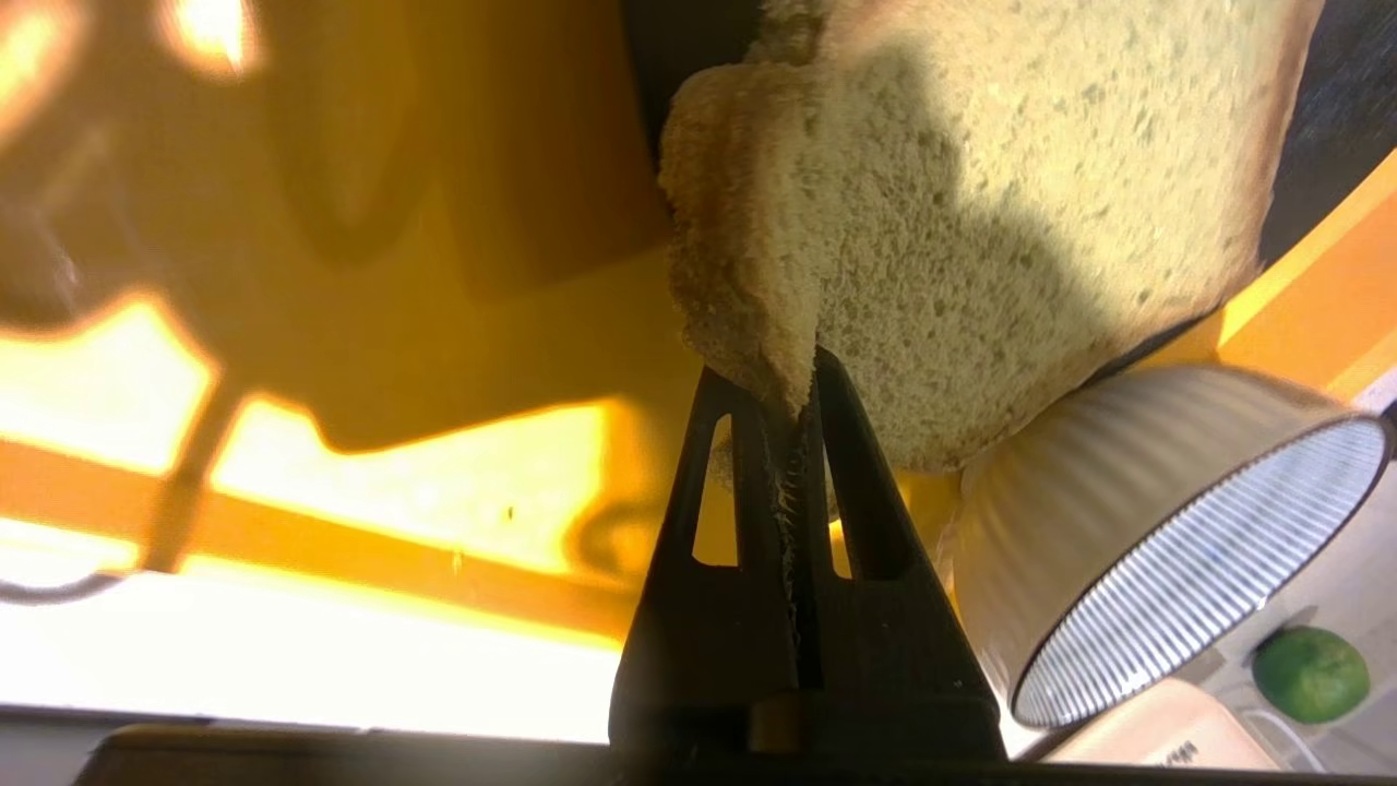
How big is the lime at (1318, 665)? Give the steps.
True size: about 6.8 cm
Opposite edges: (1277, 707), (1344, 640)
Size in pixels = sqrt((1344 - 1277)^2 + (707 - 640)^2) = 95 px
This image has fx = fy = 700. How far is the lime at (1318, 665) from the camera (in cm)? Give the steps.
Distance = focal length * true size / size in pixels = 700 * 6.8 / 95 = 50.1 cm
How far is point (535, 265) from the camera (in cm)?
12.3
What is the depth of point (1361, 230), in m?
0.218
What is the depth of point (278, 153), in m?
0.096
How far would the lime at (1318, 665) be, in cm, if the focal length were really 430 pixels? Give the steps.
Distance = focal length * true size / size in pixels = 430 * 6.8 / 95 = 30.8 cm
